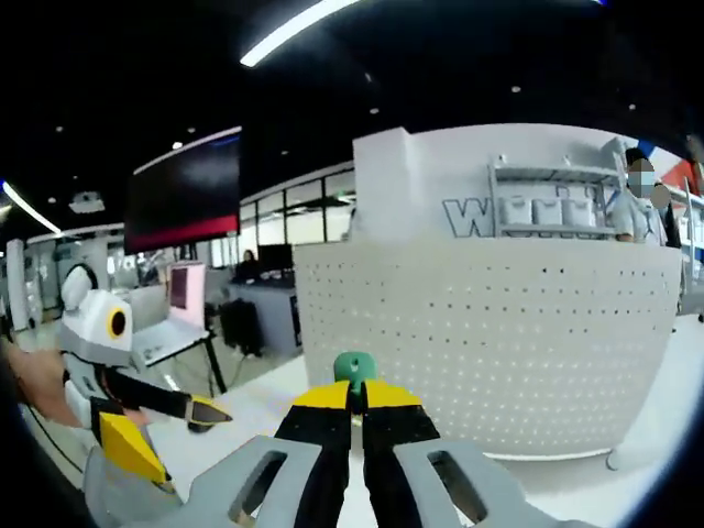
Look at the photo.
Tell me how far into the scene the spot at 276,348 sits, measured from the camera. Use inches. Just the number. 95.8
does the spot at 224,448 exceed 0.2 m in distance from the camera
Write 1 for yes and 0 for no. 1
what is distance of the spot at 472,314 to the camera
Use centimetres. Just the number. 27.8
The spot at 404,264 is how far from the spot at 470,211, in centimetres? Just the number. 251.3
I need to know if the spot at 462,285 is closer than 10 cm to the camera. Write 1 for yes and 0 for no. 0
